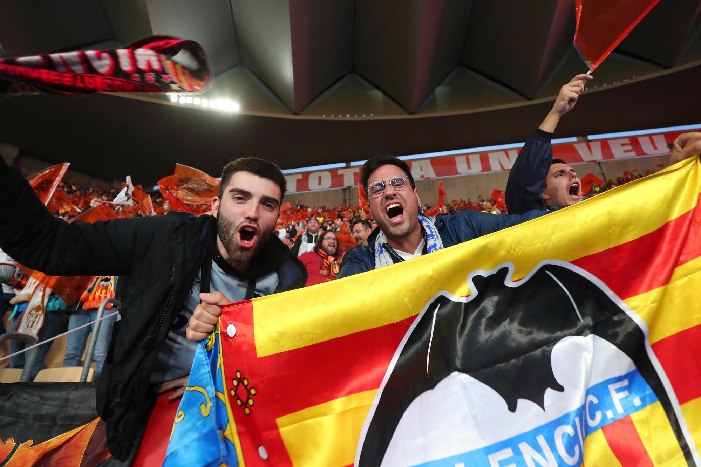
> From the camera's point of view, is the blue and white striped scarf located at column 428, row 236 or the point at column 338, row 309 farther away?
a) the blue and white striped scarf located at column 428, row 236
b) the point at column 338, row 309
a
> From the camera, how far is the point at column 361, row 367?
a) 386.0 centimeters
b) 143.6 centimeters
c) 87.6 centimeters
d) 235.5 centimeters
c
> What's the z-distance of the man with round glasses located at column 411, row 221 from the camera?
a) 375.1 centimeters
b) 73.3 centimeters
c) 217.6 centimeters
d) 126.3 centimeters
d
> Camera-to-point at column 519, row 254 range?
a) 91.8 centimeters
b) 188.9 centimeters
a
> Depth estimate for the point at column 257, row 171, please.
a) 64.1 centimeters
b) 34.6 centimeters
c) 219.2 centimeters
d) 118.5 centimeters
d
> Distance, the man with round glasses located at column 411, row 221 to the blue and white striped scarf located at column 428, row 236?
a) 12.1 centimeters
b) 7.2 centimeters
b
